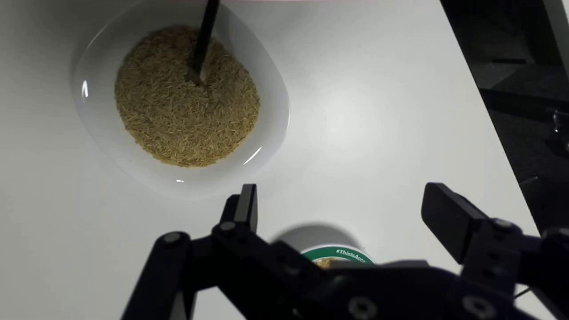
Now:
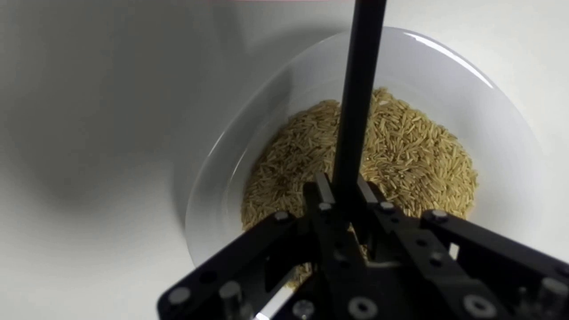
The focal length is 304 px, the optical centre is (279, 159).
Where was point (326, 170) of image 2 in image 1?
[170, 72]
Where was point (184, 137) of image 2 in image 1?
[87, 32]
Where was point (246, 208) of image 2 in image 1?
[118, 85]
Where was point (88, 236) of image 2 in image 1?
[11, 81]
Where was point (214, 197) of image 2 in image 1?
[95, 69]
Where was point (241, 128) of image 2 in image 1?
[116, 29]
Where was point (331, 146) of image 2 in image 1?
[175, 59]
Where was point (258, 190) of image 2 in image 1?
[127, 74]
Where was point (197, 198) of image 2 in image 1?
[84, 65]
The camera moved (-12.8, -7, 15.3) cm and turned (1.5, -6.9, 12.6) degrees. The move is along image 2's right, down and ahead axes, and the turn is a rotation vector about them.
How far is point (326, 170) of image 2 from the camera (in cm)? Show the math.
Match in image 1: (170, 72)
Lens distortion: small
Without the rotation = (170, 72) rotated by (-1.5, 6.9, -12.6) degrees = (195, 104)
Disparity in x = 195 − 326 = -131 px
Pixels from centre = 195 − 279 = -84 px
Depth = (focal length × move right − pixels from centre × move ahead) ÷ disparity = (304 × (-12.8) − (-84) × 15.3) ÷ (-131) = (-3891.2 − (-1285.2)) ÷ (-131) = -2606 ÷ (-131) = 19.9 cm
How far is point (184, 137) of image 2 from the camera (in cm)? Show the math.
Match in image 1: (87, 32)
Lens distortion: small
Without the rotation = (87, 32) rotated by (-1.5, 6.9, -12.6) degrees = (116, 87)
Disparity in x = 116 − 184 = -68 px
Pixels from centre = 116 − 279 = -163 px
Depth = (focal length × move right − pixels from centre × move ahead) ÷ disparity = (304 × (-12.8) − (-163) × 15.3) ÷ (-68) = (-3891.2 − (-2493.9)) ÷ (-68) = -1397.3 ÷ (-68) = 20.5 cm
